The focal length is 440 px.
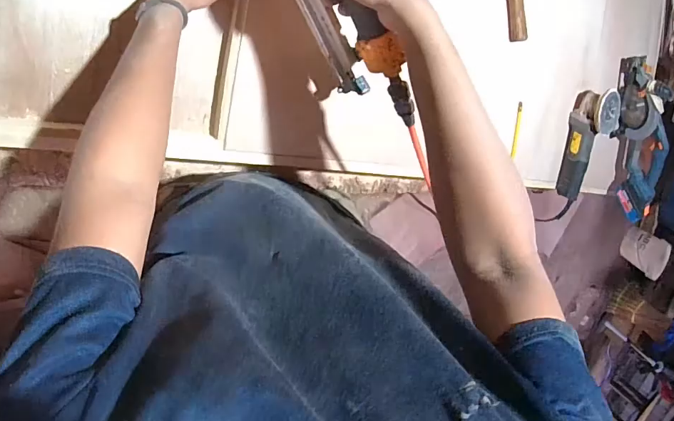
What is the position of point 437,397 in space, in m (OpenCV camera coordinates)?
(0.067, 0.114, 0.249)

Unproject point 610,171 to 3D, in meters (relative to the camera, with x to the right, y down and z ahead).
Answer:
(0.803, -0.090, 1.079)

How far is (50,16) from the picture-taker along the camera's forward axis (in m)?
0.42

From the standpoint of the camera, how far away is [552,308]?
32.3 centimetres

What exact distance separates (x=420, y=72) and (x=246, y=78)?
0.893ft

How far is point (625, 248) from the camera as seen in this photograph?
2641mm

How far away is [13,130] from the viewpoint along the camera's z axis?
43.1cm

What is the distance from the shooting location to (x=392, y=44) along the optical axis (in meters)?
0.41

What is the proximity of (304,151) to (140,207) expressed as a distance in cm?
33.6

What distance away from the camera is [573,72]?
86.1 centimetres

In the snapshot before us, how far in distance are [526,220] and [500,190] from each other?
0.04 m

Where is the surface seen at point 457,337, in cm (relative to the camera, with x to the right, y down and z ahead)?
(10.1, 10.2, 33.7)

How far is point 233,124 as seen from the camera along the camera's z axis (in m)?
0.57

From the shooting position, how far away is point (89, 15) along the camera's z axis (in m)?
0.45

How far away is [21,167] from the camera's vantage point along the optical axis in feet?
1.74

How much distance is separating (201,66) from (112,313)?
403 mm
